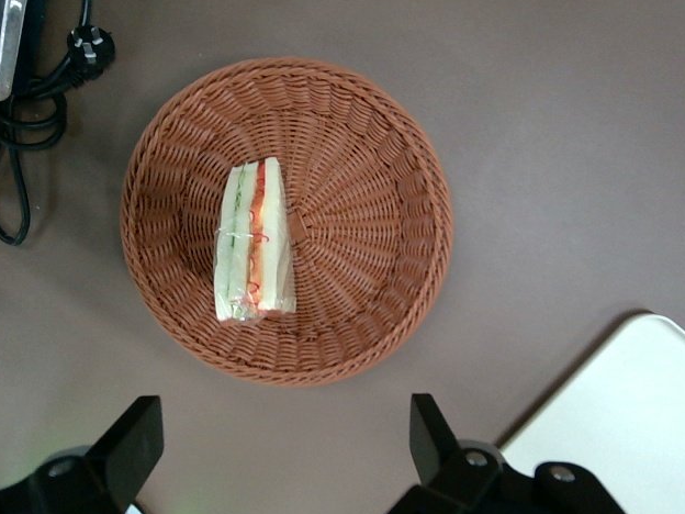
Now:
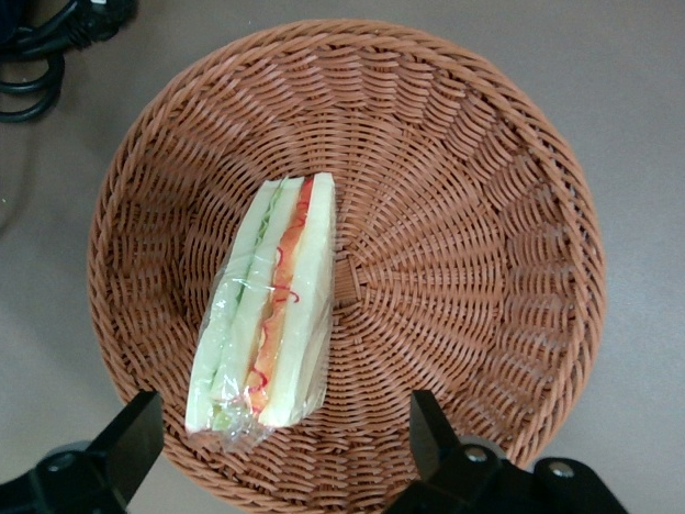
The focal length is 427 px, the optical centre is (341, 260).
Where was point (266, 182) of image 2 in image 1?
[233, 168]
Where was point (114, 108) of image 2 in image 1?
[111, 128]
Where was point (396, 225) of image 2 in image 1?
[324, 184]
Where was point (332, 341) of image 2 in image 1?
[294, 267]
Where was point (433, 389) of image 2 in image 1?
[365, 287]
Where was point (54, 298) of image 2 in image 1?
[90, 272]
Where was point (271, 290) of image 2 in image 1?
[251, 236]
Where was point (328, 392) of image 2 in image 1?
[298, 302]
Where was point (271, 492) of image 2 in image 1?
[271, 368]
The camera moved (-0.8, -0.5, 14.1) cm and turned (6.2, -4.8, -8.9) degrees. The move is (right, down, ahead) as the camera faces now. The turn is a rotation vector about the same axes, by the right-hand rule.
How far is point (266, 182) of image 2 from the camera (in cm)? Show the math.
Same point in image 1: (233, 168)
Lens distortion: small
Corrected for the turn = (233, 168) rotated by (-6.2, 4.8, 8.9) degrees = (283, 204)
Parallax in y = 204 - 182 = 22 px
Pixels from centre = 204 - 260 = -56 px
Depth = (focal length * move down - pixels from centre * move ahead) / parallax = (427 * (-0.5) - (-56) * 14.1) / 22 = (-213.5 - (-789.6)) / 22 = 576.1 / 22 = 26.2 cm
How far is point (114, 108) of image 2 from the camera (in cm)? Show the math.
Same point in image 1: (111, 128)
Lens distortion: small
Corrected for the turn = (111, 128) rotated by (-6.2, 4.8, 8.9) degrees = (179, 152)
Parallax in x = 179 - 114 = 65 px
Pixels from centre = 179 - 341 = -162 px
Depth = (focal length * move right - pixels from centre * move ahead) / parallax = (427 * (-0.8) - (-162) * 14.1) / 65 = (-341.6 - (-2284.2)) / 65 = 1942.6 / 65 = 29.9 cm
